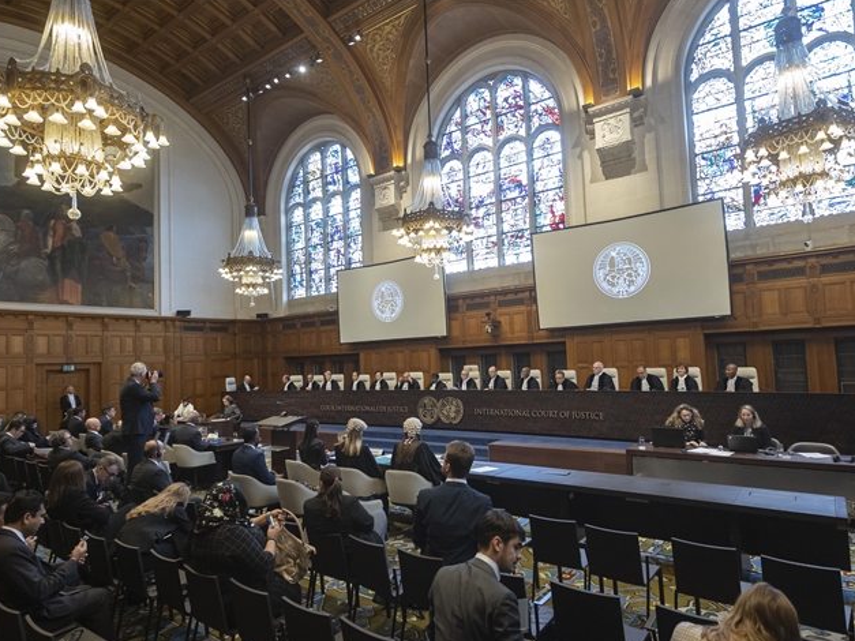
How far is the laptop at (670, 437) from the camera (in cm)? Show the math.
Edges: (651, 436), (684, 438)
Real span ≈ 37.6 cm
Span in pixels = √((684 - 651)² + (438 - 436)²) = 33 px
Focal length ≈ 520 px
Distance from the camera = focal length · real span / span in pixels = 520 · 37.6 / 33 = 592.5 cm
